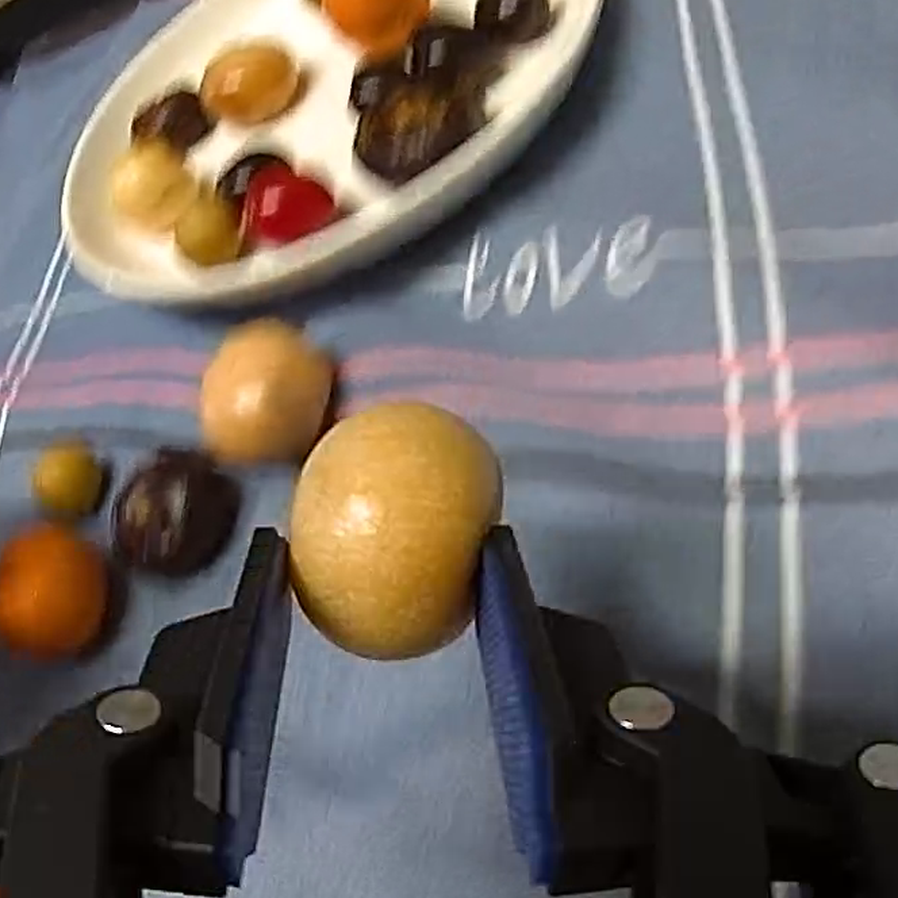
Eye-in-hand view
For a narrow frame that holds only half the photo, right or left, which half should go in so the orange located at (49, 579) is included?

left

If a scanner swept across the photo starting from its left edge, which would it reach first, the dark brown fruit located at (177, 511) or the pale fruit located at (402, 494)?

the dark brown fruit

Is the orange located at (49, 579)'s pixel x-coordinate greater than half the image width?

no

